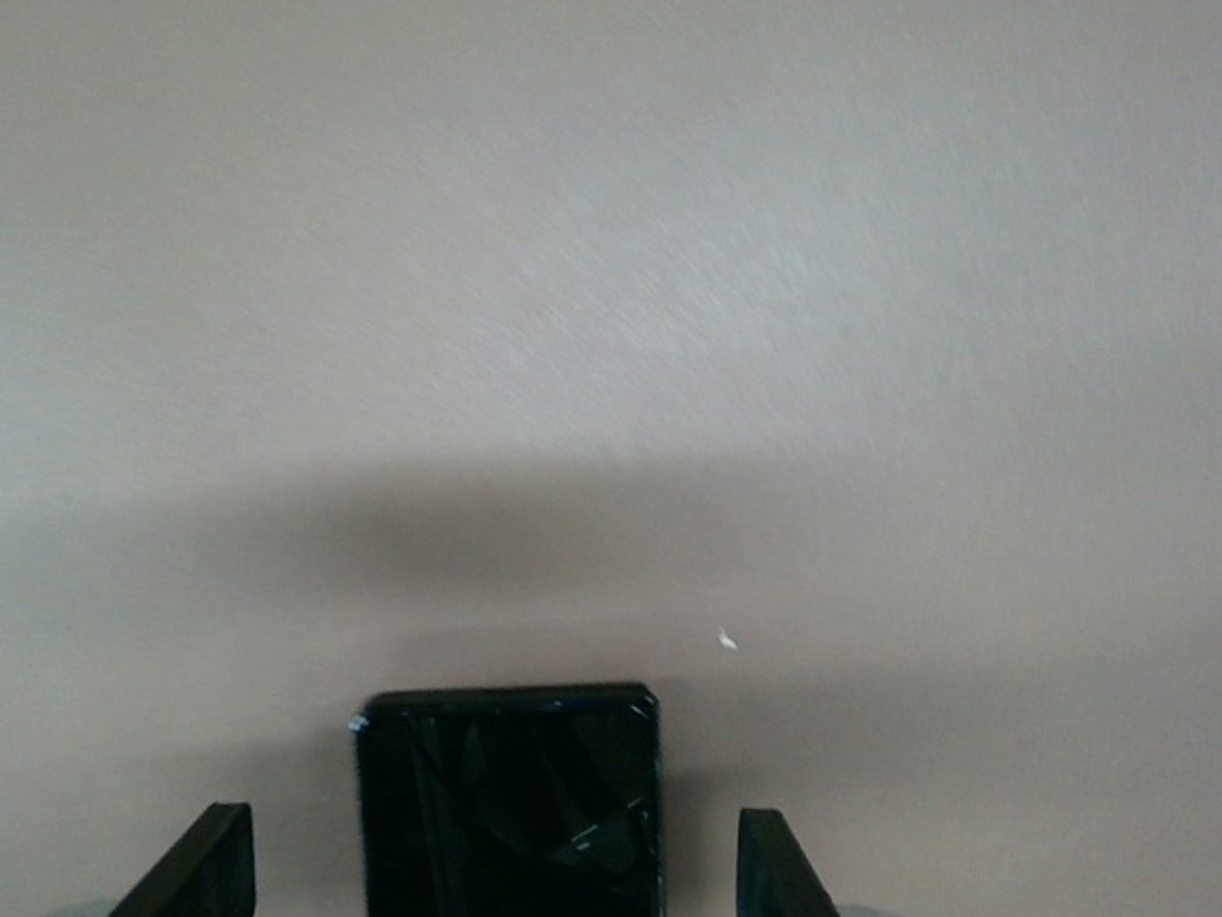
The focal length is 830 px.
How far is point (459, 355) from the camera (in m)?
0.188
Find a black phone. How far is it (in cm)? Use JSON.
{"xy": [508, 799], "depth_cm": 19.0}
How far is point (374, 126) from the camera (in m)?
0.182
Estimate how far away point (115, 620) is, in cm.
19.6
